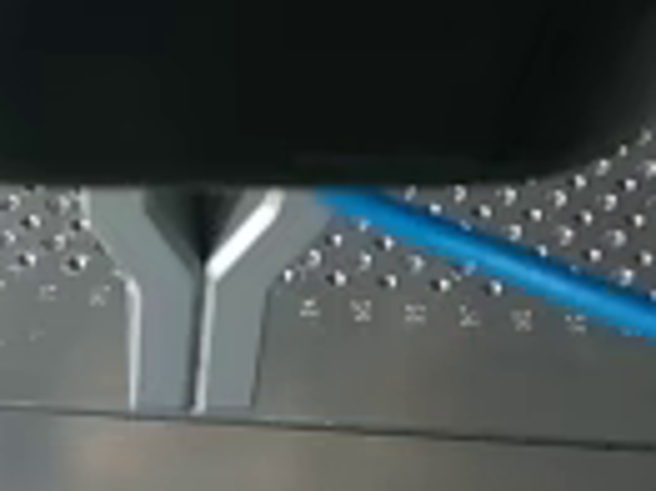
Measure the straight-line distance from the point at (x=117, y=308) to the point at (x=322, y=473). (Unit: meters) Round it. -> 0.10
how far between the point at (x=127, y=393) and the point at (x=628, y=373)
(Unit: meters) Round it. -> 0.18
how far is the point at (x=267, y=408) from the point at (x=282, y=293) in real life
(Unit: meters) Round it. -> 0.06
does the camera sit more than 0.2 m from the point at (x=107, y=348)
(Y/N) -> Y
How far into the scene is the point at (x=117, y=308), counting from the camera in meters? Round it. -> 0.57
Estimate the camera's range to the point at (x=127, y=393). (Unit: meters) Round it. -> 0.54
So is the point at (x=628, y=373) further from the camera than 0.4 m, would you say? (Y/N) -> Y
